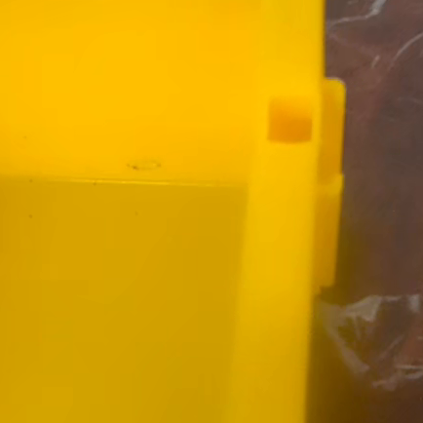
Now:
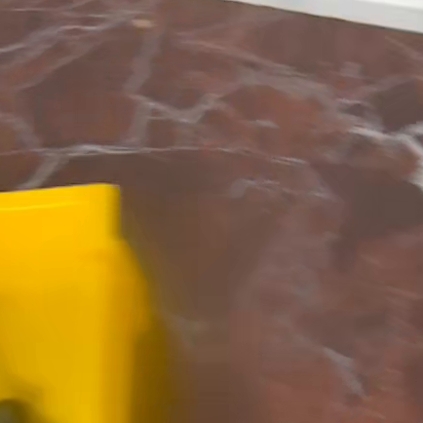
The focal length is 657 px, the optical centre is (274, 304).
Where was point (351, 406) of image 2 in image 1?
out of view
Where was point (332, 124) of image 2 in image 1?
out of view
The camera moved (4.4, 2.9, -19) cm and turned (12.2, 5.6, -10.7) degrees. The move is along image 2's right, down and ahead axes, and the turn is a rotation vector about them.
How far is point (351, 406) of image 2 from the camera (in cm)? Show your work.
Match in image 1: out of view, so can't triangulate
Estimated depth ≈ 33.4 cm
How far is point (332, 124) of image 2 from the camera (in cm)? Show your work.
Match in image 1: out of view, so can't triangulate
Estimated depth ≈ 40.6 cm
